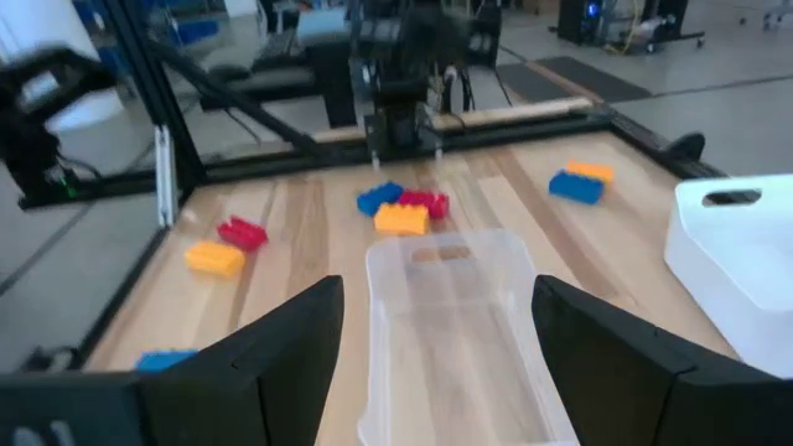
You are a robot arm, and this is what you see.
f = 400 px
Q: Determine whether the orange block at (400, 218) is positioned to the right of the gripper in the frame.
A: no
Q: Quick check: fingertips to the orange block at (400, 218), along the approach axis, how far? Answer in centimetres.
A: 38.8cm
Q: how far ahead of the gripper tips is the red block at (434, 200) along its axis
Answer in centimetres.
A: 41.8cm
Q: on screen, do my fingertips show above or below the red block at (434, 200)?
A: below
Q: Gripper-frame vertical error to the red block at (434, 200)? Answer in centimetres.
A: down: 10.5cm
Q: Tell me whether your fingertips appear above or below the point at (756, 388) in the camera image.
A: above
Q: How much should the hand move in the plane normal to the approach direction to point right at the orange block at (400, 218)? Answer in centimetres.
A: left: 1.4cm / down: 12.0cm
